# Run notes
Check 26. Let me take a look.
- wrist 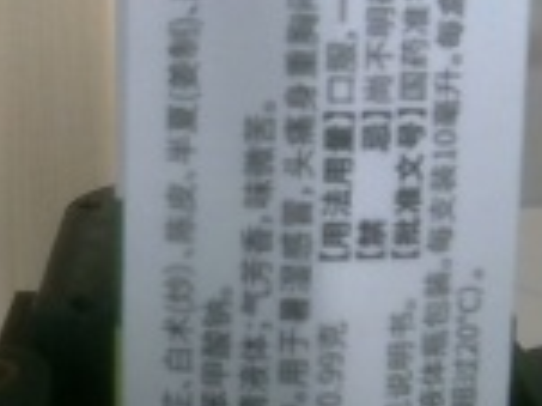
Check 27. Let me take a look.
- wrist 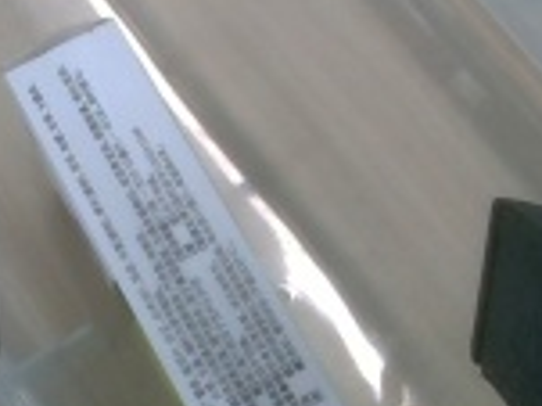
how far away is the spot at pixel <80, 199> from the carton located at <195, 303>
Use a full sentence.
Between the carton located at <195, 303> and the spot at pixel <80, 199>, the distance is 3cm.
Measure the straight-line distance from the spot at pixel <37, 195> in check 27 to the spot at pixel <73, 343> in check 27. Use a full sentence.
The spot at pixel <37, 195> in check 27 and the spot at pixel <73, 343> in check 27 sit about 5cm from each other.
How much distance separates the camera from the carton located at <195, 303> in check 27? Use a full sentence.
The camera is separated from the carton located at <195, 303> in check 27 by 15cm.
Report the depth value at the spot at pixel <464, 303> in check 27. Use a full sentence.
The distance from the camera to the spot at pixel <464, 303> in check 27 is 27cm.
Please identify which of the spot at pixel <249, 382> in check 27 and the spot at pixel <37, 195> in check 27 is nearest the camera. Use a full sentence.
Of the spot at pixel <249, 382> in check 27 and the spot at pixel <37, 195> in check 27, the camera is closer to the spot at pixel <249, 382> in check 27.
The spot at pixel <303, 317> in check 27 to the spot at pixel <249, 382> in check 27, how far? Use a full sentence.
Measured point to point, the spot at pixel <303, 317> in check 27 and the spot at pixel <249, 382> in check 27 are 10cm apart.
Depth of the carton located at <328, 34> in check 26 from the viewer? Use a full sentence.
The carton located at <328, 34> in check 26 appears at a camera distance of 6cm.
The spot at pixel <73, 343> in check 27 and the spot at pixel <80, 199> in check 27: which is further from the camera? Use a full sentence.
Between the spot at pixel <73, 343> in check 27 and the spot at pixel <80, 199> in check 27, the object deeper in the scene is the spot at pixel <73, 343> in check 27.
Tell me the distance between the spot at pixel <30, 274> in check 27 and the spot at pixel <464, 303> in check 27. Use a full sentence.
The spot at pixel <30, 274> in check 27 and the spot at pixel <464, 303> in check 27 sit about 14cm from each other.
